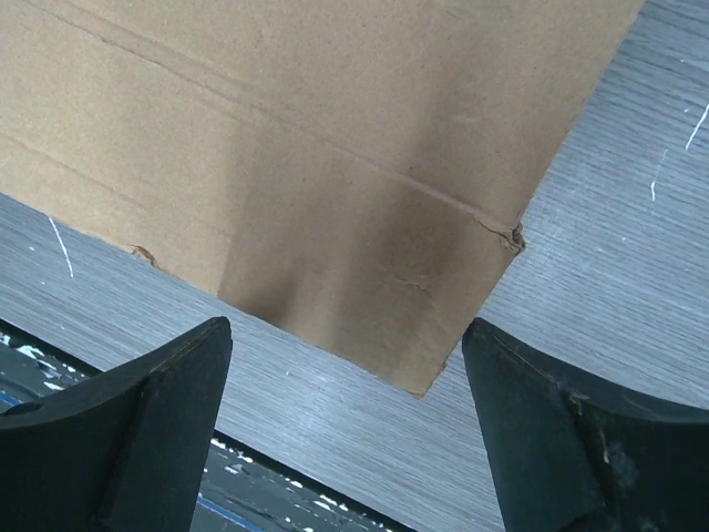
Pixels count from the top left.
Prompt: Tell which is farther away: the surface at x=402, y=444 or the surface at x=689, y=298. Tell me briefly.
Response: The surface at x=402, y=444 lies farther out.

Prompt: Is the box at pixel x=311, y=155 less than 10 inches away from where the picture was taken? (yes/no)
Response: yes

